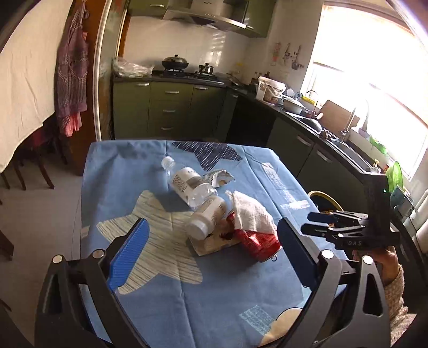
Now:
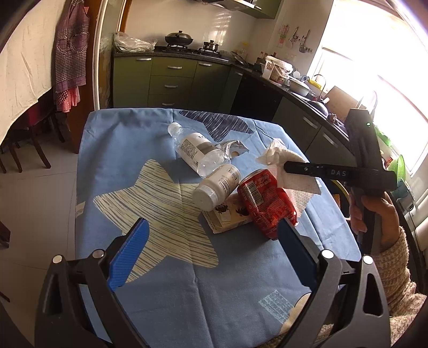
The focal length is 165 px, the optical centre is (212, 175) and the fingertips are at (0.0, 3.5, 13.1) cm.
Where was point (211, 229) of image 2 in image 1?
[196, 252]
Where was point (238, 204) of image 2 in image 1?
[222, 230]
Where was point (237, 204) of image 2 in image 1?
[221, 229]
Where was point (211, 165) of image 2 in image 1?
[200, 198]
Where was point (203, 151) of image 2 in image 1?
[192, 186]
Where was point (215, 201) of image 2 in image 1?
[205, 232]
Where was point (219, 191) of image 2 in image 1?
[208, 223]
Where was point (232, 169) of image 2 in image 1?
[218, 201]
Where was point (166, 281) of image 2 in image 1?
[157, 294]
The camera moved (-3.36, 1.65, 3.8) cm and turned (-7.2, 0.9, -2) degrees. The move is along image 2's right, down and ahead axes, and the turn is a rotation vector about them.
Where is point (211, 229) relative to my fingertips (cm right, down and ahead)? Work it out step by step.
Match in image 1: (196, 252)
Lens distortion: small
With the camera's turn undone = (196, 252) rotated by (7.2, -0.9, 2) degrees = (192, 228)
Parallax in x = 192 − 211 = -19 px
Pixels from centre = 192 − 212 = -20 px
Depth = (focal length × move right − pixels from centre × move ahead) ÷ parallax = (165 × (-3.36) − (-20) × 3.8) ÷ (-19) = (-554.4 − (-76)) ÷ (-19) = -478.4 ÷ (-19) = 25.2 cm
Right of the camera ≈ -0.2 cm
Down from the camera ≈ 8.6 cm
Offset = (right, down, depth) − fingertips = (-0.2, 8.6, 25.2) − (0.0, 3.5, 13.1) = (-0.2, 5.1, 12.1) cm
Between the fingers? no
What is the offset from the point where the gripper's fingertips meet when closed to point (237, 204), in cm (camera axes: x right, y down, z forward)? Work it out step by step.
Match in image 1: (221, 229)
Lens distortion: small
With the camera's turn undone = (221, 229) rotated by (7.2, -0.9, 2) degrees = (217, 207)
Parallax in x = 217 − 237 = -20 px
Pixels from centre = 217 − 212 = 5 px
Depth = (focal length × move right − pixels from centre × move ahead) ÷ parallax = (165 × (-3.36) − 5 × 3.8) ÷ (-20) = (-554.4 − 19) ÷ (-20) = -573.4 ÷ (-20) = 28.7 cm
Right of the camera = (x − centre x) × depth ÷ focal length = (237 − 212) × 28.7 ÷ 165 = 4.3 cm
Down from the camera = (y − centre y) × depth ÷ focal length = (204 − 175) × 28.7 ÷ 165 = 5.0 cm
Offset = (right, down, depth) − fingertips = (4.3, 5.0, 28.7) − (0.0, 3.5, 13.1) = (4.3, 1.5, 15.6) cm
Between the fingers? no
